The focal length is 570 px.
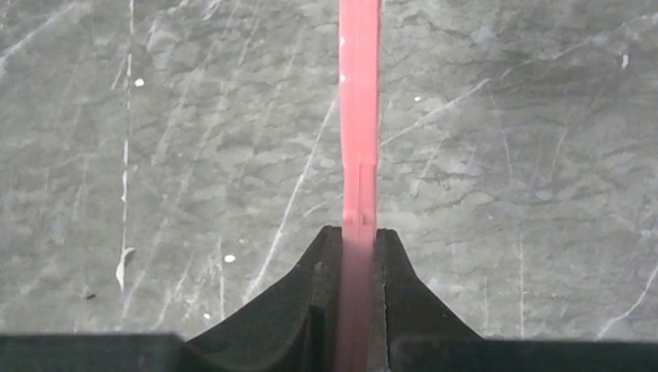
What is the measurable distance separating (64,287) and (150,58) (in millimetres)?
186

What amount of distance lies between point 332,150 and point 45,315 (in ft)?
0.854

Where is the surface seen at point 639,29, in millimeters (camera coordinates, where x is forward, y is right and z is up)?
(325, 189, 95)

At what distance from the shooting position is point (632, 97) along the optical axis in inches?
12.92

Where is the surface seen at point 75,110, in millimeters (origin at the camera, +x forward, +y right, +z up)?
(437, -187, 57)

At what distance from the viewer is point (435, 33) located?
0.359m

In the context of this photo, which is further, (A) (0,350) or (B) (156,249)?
(B) (156,249)

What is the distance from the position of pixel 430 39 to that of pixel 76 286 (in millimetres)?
317

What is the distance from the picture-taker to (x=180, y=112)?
0.412 metres

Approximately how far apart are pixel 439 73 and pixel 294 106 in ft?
0.329

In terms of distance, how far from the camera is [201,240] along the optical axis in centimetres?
41.4

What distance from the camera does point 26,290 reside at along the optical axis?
458mm

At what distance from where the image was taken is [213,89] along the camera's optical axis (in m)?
0.404

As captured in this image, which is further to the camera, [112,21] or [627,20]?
[112,21]

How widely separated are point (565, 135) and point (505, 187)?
4.9 cm

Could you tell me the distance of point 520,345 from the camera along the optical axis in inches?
1.31

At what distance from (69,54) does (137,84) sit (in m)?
0.061

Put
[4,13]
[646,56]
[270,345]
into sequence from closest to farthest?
[270,345] → [646,56] → [4,13]

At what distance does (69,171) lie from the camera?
441 millimetres

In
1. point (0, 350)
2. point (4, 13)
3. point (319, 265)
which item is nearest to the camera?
point (0, 350)

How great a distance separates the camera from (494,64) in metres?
0.350

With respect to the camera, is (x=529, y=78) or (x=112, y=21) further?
(x=112, y=21)

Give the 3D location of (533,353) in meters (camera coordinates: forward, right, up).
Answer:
(0.034, 0.012, -0.010)
